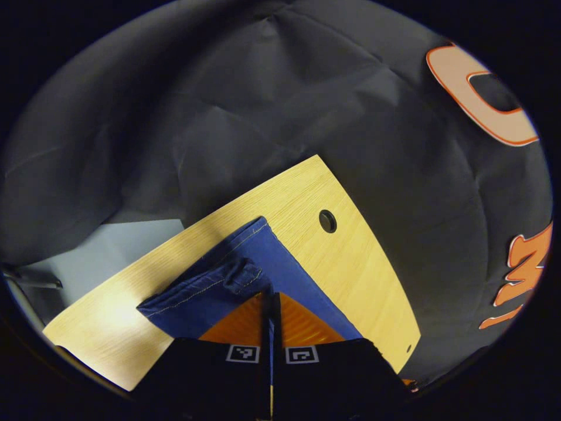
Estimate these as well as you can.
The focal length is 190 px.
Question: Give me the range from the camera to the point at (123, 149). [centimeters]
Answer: 34.9

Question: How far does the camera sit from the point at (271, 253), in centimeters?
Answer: 28.1

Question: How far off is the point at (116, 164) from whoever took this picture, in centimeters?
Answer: 37.2

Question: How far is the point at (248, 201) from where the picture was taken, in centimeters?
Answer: 30.7

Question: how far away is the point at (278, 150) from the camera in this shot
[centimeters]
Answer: 49.7

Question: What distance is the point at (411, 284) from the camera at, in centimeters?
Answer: 48.2

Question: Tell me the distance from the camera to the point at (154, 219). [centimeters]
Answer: 84.6

